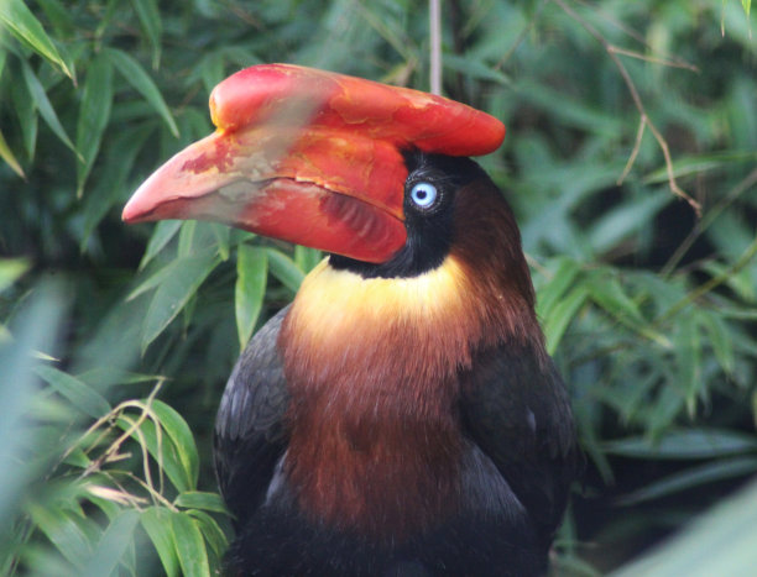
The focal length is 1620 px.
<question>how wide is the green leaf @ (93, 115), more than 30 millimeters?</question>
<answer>no</answer>
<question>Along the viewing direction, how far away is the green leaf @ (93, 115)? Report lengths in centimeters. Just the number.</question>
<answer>88.2</answer>
